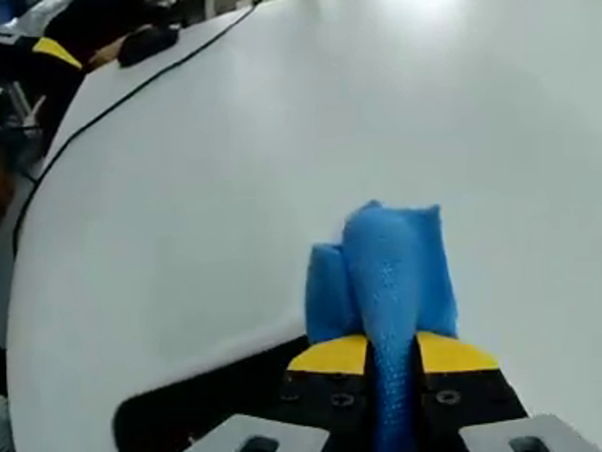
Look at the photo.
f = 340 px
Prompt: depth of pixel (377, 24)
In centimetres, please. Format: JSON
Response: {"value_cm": 32.8}

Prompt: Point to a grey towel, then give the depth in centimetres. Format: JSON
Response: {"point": null, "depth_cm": null}

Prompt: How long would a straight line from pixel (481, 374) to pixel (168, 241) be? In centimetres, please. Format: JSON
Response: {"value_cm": 17.6}

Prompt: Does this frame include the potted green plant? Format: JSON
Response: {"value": false}

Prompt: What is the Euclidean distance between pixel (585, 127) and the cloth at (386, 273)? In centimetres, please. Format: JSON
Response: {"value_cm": 20.9}

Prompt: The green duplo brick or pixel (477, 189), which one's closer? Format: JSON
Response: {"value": null}

